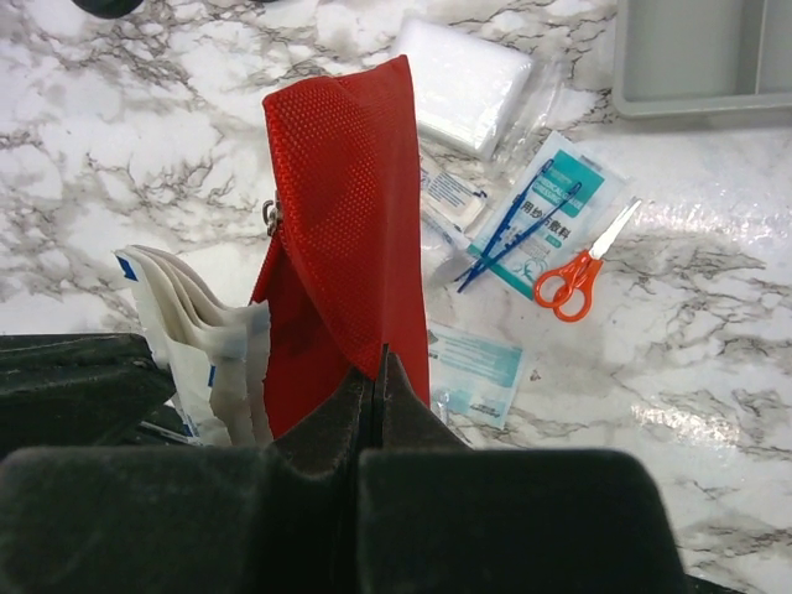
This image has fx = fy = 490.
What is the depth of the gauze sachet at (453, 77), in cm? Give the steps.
Physical size: about 6.8 cm
Endpoints: (429, 135), (471, 36)
Size in the image = sqrt((471 - 429)^2 + (135 - 36)^2) = 108 px
Depth = focal length * physical size / size in the image = 490 * 6.8 / 108 = 30.9 cm
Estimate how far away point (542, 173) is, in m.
0.33
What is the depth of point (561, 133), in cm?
32.3
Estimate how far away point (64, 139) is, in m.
0.47
